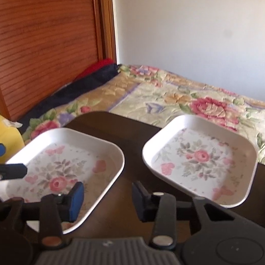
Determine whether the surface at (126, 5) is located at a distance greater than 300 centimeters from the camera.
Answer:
no
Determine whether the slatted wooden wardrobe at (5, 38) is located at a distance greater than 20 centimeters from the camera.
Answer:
yes
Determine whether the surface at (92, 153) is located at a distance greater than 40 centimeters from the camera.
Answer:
no
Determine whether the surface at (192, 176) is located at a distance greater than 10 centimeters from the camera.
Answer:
yes
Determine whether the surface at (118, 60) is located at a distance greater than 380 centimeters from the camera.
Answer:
no
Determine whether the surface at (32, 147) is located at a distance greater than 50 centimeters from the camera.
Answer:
no
